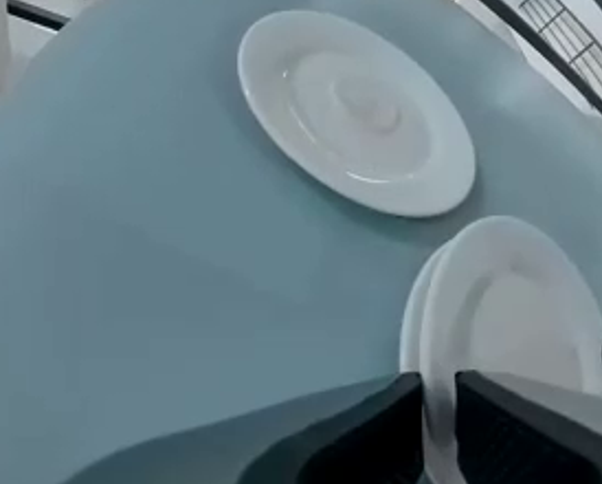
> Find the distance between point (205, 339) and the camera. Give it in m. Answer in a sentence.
The z-distance from the camera to point (205, 339) is 0.109m.
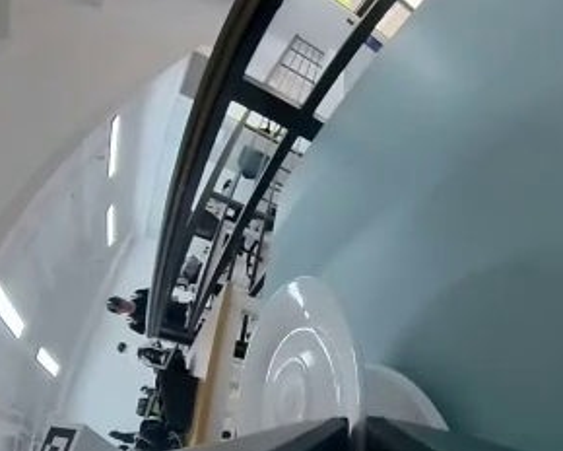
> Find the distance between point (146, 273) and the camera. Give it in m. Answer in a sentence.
The z-distance from the camera to point (146, 273) is 6.764m.
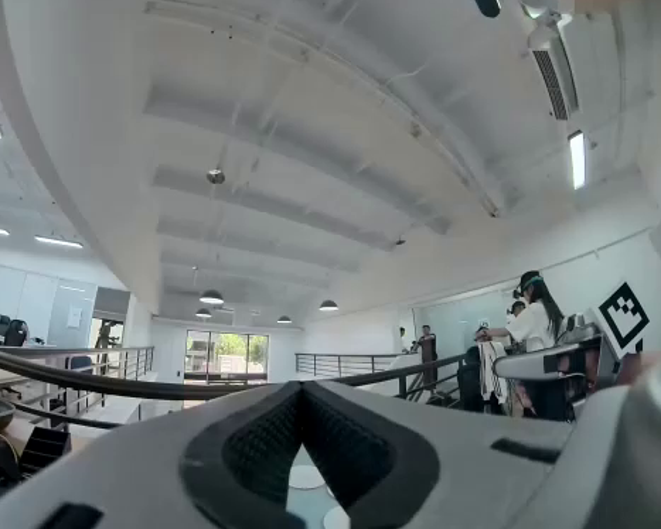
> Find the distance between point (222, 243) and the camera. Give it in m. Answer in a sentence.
The z-distance from the camera to point (222, 243) is 4.554m.
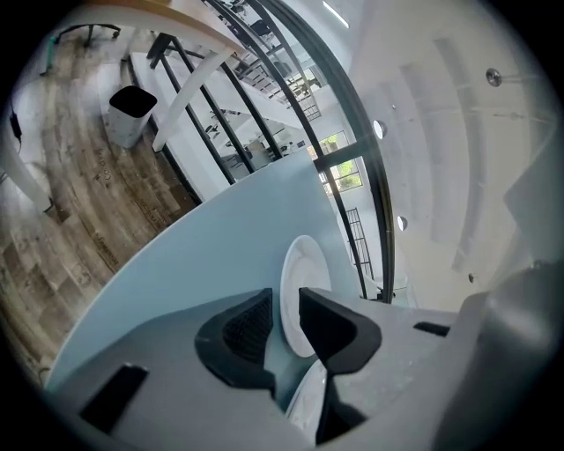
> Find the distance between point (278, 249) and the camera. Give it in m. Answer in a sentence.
The z-distance from the camera to point (278, 249) is 0.142m.
